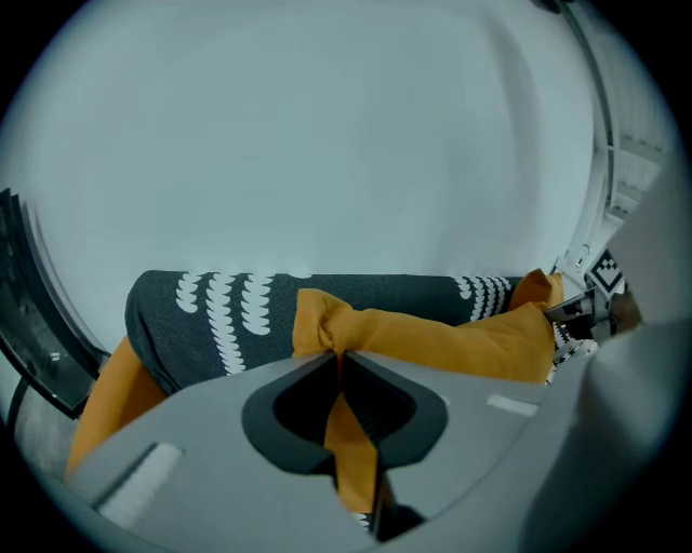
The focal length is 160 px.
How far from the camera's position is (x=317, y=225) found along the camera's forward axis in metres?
0.222

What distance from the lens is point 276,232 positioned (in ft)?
0.701

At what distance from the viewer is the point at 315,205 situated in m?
0.208

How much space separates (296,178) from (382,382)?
0.225 meters

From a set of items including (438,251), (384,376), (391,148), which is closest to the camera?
(384,376)

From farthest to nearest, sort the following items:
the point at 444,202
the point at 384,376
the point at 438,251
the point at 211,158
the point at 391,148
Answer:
1. the point at 438,251
2. the point at 444,202
3. the point at 391,148
4. the point at 211,158
5. the point at 384,376

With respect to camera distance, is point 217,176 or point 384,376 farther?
point 217,176

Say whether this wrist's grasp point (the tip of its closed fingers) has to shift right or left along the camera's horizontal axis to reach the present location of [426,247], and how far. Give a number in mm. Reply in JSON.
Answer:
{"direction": "right", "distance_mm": 146}

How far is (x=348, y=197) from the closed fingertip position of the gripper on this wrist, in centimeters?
19.0

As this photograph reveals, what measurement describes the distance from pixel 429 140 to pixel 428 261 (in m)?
0.212

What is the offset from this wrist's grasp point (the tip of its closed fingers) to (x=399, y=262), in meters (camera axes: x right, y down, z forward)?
(0.093, -0.075, 0.173)

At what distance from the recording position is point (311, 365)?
85 mm

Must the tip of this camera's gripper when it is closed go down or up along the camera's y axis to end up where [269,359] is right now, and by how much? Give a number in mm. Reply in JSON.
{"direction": "down", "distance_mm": 66}

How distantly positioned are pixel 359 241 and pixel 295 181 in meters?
0.124

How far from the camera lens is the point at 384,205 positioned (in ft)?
0.746

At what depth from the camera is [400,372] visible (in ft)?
0.248

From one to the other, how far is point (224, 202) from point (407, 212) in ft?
0.870

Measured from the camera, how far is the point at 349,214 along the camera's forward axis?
224 millimetres

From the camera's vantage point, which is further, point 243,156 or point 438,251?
point 438,251

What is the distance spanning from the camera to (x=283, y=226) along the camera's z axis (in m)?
0.212

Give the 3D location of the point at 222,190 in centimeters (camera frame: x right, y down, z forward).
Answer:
(-15.7, -11.0, 16.9)

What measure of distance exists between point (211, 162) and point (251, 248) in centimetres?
13.0

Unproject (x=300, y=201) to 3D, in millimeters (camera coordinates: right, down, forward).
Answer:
(-57, -97, 201)

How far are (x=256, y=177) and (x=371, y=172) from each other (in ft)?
0.496

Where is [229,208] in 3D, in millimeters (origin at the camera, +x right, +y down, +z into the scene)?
(-151, -88, 183)

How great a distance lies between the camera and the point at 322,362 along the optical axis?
9.1cm
